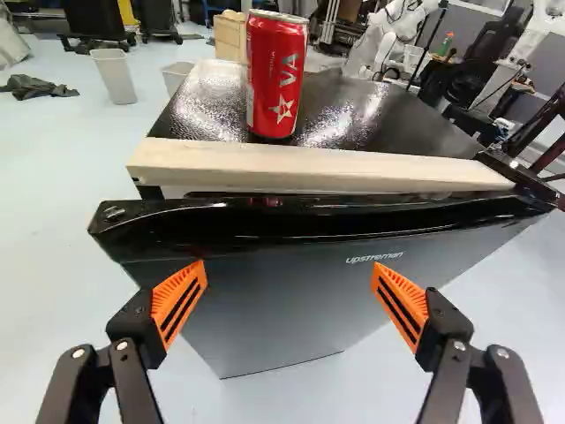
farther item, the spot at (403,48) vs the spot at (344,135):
The spot at (403,48).
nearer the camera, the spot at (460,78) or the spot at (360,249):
The spot at (360,249).
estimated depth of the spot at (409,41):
7 ft.
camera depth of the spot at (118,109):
6 ft.
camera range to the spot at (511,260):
4 ft.
